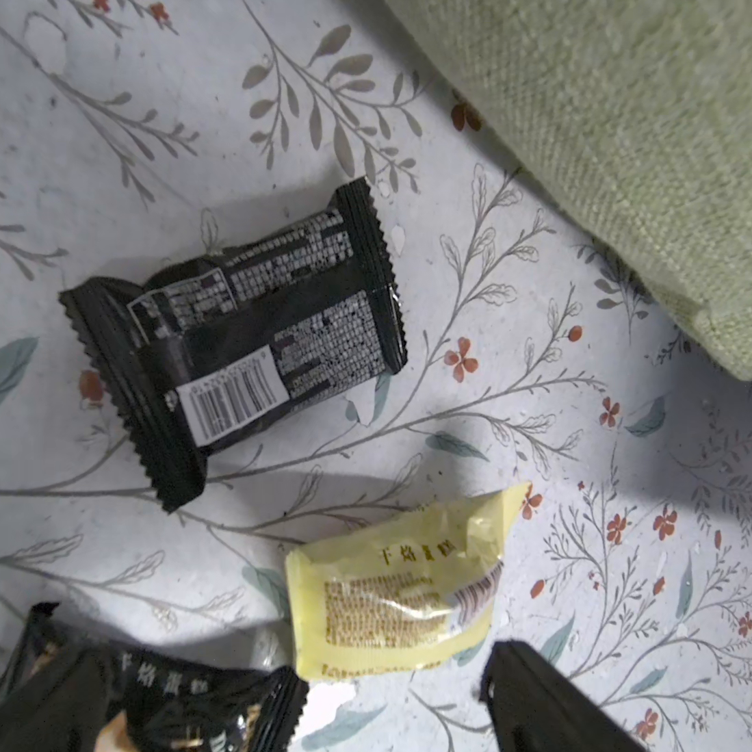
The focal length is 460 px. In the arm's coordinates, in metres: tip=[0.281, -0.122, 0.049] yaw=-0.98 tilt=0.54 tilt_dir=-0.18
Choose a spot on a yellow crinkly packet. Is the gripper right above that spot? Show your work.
Yellow crinkly packet: pixel (401, 591)
Going straight down, the gripper lands at: (250, 575)
Offset right in the picture ~ 0.034 m
Offset up in the picture ~ 0.002 m
Picture right, in the arm's axes = (cos(yaw), sin(yaw)) = (cos(-0.98), sin(-0.98)) = (0.557, -0.830)
Picture up, in the arm's axes = (-sin(yaw), cos(yaw)) = (0.830, 0.557)
Move = offset right * picture right + offset up * picture up = 0.034 * (0.557, -0.830) + 0.002 * (0.830, 0.557) = (0.021, -0.027) m
Goal = tip + move = (0.281, -0.122) + (0.021, -0.027) = (0.302, -0.149) m
Distance to move = sqrt(0.021**2 + (-0.027)**2) = 0.034 m
Lined up (within 0.02 m)? 0.034 >= 0.02, so no
